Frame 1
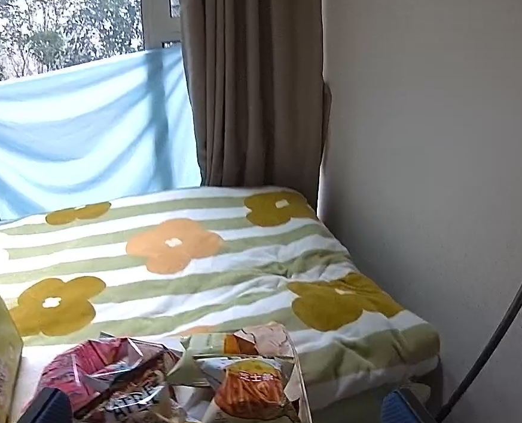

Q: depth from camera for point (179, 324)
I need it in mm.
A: 731
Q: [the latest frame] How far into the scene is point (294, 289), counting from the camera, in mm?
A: 780
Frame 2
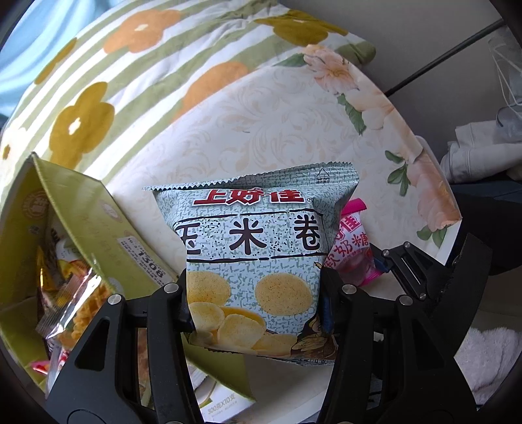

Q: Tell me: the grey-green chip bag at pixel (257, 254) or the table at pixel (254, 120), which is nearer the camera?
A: grey-green chip bag
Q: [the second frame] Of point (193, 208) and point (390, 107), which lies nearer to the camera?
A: point (193, 208)
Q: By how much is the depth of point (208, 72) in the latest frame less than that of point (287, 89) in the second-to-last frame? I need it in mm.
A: 952
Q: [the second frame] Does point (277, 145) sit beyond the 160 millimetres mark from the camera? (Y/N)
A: Y
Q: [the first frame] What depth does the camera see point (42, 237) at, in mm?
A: 1040
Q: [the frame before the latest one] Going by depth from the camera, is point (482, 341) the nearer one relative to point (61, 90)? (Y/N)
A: Y
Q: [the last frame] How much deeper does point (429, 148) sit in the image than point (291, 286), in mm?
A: 148
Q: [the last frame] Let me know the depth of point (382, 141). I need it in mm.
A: 255
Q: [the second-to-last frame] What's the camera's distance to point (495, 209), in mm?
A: 595
